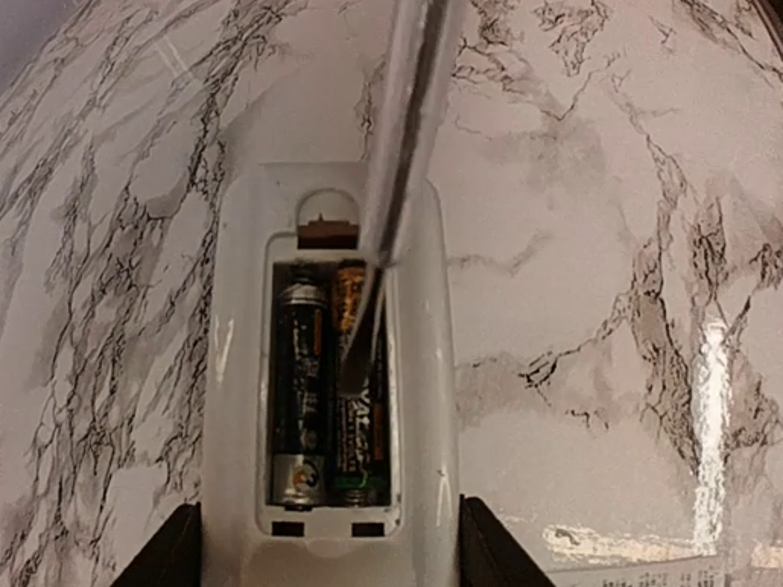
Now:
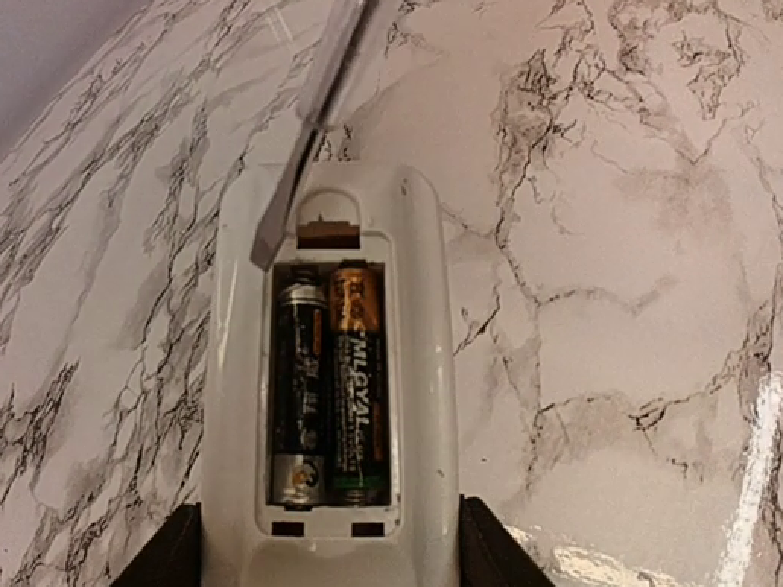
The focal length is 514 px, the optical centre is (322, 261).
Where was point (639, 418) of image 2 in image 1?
[530, 376]
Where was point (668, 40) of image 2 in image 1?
[529, 8]
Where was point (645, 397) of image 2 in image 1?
[533, 353]
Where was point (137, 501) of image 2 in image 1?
[63, 531]
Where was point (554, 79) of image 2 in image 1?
hidden
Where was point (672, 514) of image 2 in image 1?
[581, 466]
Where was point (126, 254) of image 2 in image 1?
[31, 296]
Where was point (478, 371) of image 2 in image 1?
hidden
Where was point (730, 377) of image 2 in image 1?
[621, 320]
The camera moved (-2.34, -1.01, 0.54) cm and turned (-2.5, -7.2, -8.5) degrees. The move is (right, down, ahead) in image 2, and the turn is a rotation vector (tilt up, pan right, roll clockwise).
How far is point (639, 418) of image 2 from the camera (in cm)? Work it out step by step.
Match in image 1: (530, 376)
Lens distortion: too large to triangulate
Depth ≈ 14.0 cm
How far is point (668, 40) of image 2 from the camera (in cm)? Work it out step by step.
Match in image 1: (529, 8)
Lens distortion: too large to triangulate
Depth ≈ 22.2 cm
